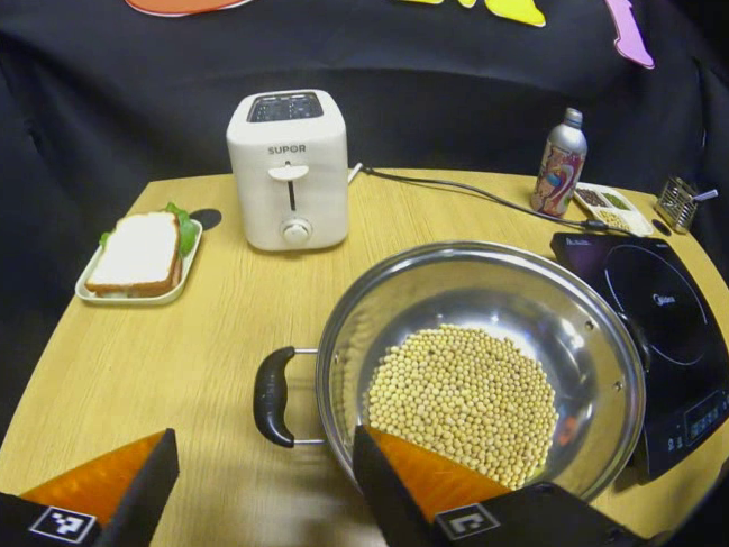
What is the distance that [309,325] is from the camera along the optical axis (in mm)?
310

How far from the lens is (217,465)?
202mm

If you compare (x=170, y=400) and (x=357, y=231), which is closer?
(x=170, y=400)

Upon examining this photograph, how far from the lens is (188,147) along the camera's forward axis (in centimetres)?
54.6

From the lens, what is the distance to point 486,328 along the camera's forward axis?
0.316 m

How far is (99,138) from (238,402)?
1.942 ft

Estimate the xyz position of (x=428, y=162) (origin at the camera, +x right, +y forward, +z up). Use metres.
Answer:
(0.135, 0.671, 0.243)

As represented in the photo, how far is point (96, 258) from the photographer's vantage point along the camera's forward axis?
0.321 meters

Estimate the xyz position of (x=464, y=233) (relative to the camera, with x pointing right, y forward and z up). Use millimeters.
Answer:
(127, 437, 57)

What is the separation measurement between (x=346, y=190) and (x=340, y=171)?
0.028 m

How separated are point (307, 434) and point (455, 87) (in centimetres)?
65.3

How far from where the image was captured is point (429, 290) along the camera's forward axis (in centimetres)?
30.1

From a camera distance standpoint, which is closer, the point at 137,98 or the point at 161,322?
the point at 161,322

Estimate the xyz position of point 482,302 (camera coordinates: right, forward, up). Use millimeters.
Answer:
(109, 316, -28)

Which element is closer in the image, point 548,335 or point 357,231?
point 548,335

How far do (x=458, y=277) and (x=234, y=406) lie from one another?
217 mm

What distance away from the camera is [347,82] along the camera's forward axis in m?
0.533

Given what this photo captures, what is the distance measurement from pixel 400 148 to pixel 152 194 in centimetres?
44.8

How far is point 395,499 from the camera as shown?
9.3 cm

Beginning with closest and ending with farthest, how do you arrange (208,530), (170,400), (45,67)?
1. (208,530)
2. (170,400)
3. (45,67)

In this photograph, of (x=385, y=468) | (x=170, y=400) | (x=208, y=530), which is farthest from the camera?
(x=170, y=400)

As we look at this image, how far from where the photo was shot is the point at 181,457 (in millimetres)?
200

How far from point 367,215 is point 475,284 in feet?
0.648
